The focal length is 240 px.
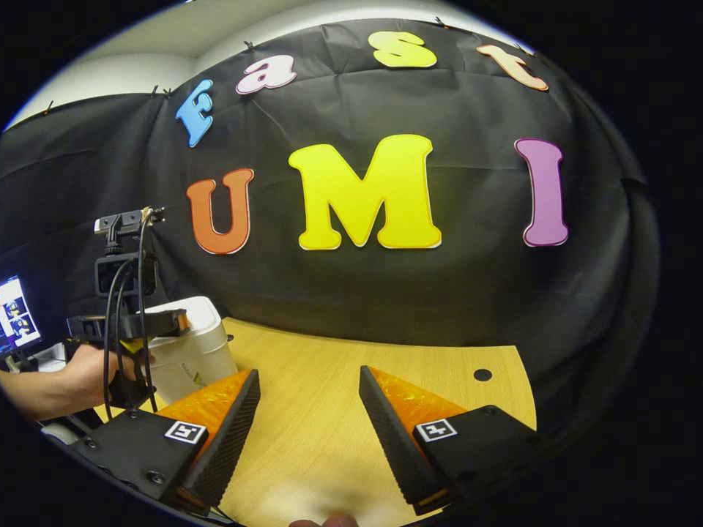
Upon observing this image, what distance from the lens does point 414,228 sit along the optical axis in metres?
0.530

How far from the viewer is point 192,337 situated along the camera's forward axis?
0.289 m

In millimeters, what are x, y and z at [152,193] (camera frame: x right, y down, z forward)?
(-903, -393, 753)

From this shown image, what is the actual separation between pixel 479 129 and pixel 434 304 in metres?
0.529

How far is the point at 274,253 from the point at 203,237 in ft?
1.028

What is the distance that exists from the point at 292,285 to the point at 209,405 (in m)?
0.601

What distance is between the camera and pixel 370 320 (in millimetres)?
661

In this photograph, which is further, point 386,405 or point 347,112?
point 347,112

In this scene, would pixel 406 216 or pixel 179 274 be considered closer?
pixel 406 216

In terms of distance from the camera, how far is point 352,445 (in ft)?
1.091

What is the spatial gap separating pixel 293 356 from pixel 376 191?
574 mm

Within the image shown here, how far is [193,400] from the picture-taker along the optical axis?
0.081 meters

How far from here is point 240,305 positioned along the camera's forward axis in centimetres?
75.6

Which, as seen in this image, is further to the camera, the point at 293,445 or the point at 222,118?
the point at 222,118

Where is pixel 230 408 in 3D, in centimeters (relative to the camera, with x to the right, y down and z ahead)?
(-5.5, 8.1, 8.2)

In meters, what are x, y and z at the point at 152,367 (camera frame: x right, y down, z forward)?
(-0.318, 0.197, 0.244)

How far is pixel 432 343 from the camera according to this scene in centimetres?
65.2

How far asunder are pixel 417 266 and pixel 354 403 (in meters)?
0.401

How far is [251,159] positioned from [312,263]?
1.330 ft

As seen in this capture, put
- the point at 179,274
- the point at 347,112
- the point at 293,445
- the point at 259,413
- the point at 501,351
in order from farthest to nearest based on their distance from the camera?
the point at 179,274, the point at 501,351, the point at 347,112, the point at 259,413, the point at 293,445

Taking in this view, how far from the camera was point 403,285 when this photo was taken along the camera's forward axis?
1.918 ft

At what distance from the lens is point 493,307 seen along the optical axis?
0.544 metres

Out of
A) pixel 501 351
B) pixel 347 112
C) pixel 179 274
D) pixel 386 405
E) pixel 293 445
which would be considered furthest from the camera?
pixel 179 274
